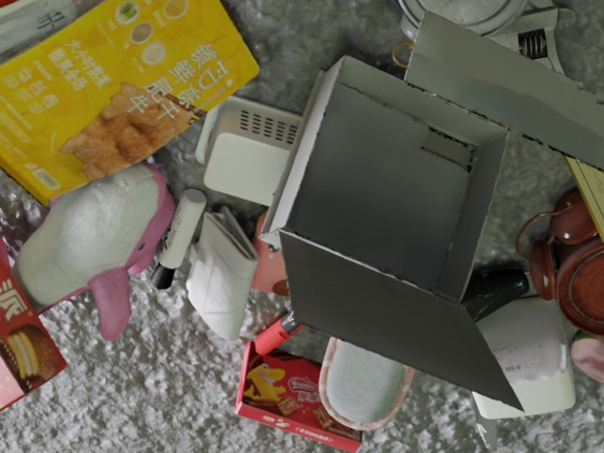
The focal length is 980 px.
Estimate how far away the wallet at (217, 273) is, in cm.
94.2
